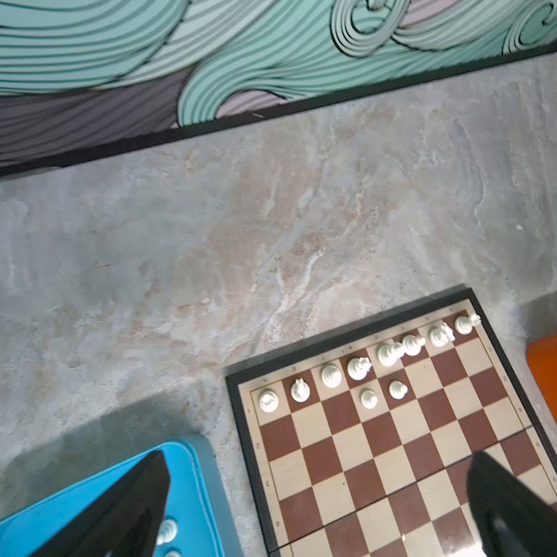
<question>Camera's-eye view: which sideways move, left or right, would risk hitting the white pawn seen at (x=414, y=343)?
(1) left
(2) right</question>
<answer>2</answer>
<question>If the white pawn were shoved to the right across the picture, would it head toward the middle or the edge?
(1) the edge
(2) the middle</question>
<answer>1</answer>
